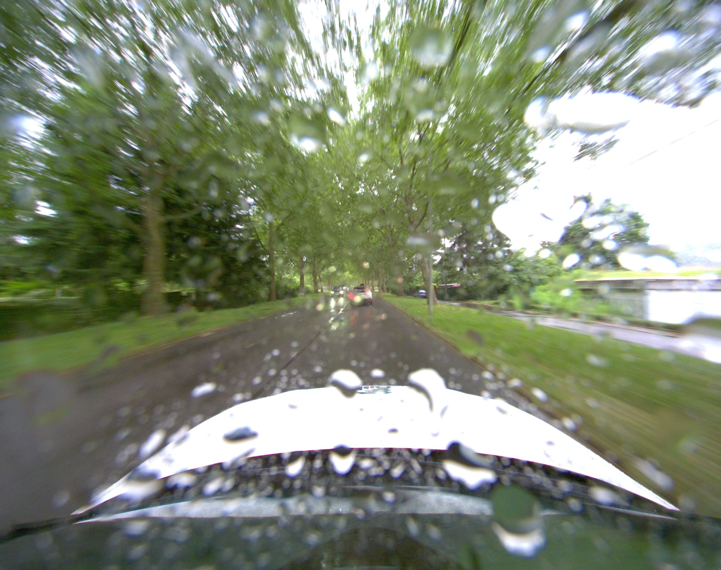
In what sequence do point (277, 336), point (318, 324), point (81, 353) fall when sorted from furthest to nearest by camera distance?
1. point (318, 324)
2. point (277, 336)
3. point (81, 353)

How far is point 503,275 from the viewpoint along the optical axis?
91.8 ft

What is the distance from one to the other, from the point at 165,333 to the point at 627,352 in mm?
12132

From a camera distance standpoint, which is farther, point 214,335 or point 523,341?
point 214,335

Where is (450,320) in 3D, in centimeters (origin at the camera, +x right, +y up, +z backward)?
(338, -145, -1071)

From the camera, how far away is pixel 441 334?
7978 mm

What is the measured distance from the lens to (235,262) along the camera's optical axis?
25.5 meters

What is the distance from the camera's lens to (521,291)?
32.7 metres

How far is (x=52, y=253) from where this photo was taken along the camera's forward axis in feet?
48.5

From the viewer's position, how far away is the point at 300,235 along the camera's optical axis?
26.8 m

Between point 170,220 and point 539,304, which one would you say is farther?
point 539,304

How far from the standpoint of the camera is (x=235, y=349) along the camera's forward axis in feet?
21.9

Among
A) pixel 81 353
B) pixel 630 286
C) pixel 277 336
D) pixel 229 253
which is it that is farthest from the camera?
pixel 229 253

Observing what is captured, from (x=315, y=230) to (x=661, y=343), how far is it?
25188mm

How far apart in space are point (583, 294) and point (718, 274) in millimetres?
6652

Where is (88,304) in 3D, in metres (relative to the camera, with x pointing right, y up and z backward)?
(-14.34, -1.10, -13.97)

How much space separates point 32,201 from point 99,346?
6.24 meters

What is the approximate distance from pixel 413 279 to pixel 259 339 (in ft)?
185

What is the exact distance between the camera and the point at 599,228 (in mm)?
35400

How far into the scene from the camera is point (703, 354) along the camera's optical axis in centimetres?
633

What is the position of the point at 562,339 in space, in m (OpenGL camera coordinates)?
(4.82, -1.37, -6.60)

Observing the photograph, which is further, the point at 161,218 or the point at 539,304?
the point at 539,304

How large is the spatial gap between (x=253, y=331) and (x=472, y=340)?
23.9ft
